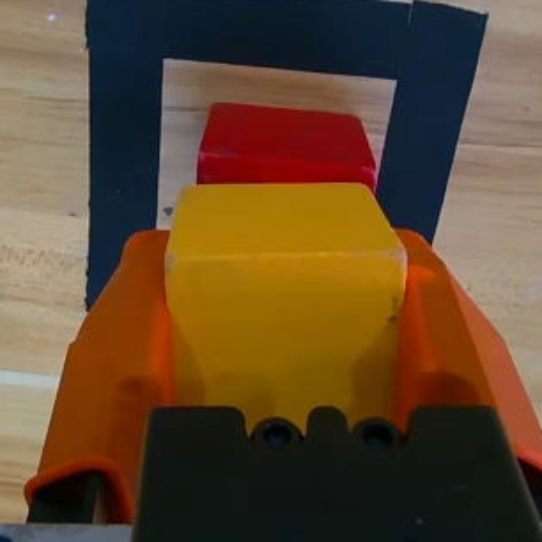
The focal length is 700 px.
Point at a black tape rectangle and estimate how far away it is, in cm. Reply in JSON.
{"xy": [123, 78], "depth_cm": 18.7}
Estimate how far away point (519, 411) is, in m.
0.097
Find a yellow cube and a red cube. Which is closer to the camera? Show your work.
Yellow cube: pixel (286, 282), depth ≈ 11.5 cm
Red cube: pixel (286, 147), depth ≈ 15.9 cm
Compare the depths: 11.5 < 15.9
Closer to the camera: yellow cube
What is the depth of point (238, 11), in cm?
17.8
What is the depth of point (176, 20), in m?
0.180
